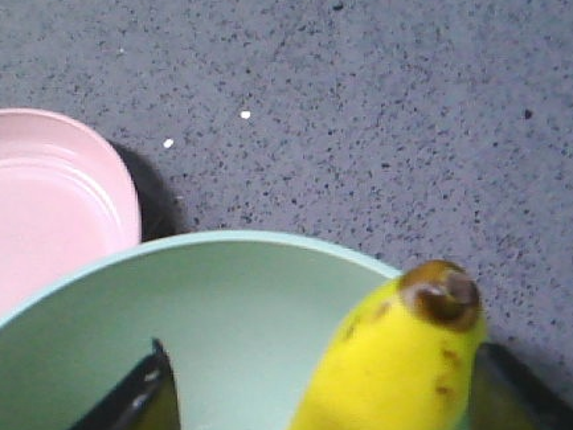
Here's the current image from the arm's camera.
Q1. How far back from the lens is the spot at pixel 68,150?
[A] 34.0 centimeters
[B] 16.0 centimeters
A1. [A]

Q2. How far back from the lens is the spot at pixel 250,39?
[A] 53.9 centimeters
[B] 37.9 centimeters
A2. [B]

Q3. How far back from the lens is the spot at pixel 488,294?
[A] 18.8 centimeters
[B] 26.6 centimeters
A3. [B]

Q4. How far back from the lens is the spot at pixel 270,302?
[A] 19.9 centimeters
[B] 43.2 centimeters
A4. [A]

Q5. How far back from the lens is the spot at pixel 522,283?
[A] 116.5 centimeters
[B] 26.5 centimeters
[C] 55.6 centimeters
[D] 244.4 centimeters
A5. [B]

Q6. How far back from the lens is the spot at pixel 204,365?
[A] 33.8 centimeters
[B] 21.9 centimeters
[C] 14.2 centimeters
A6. [B]

